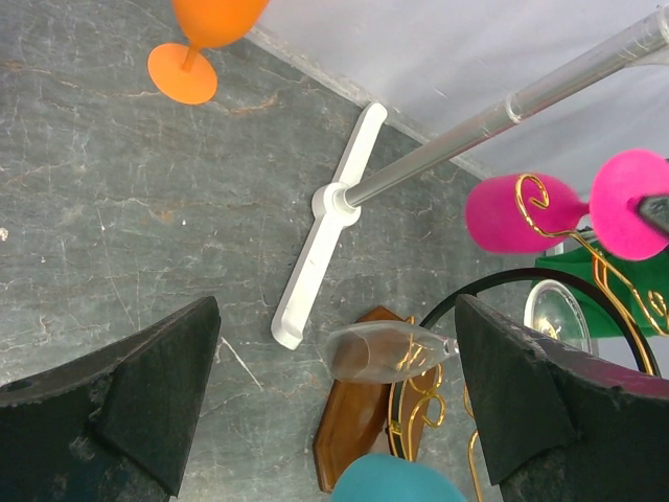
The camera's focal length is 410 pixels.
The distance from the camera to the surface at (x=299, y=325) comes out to 16.8 inches.
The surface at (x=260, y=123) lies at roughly 19.5 inches from the camera.
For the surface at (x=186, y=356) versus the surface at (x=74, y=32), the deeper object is the surface at (x=74, y=32).
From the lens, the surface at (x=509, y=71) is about 20.2 inches away.
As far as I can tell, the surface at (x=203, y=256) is 16.3 inches from the camera.
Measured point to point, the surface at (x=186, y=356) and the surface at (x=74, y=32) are 17.0 inches apart.
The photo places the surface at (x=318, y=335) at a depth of 18.4 inches.
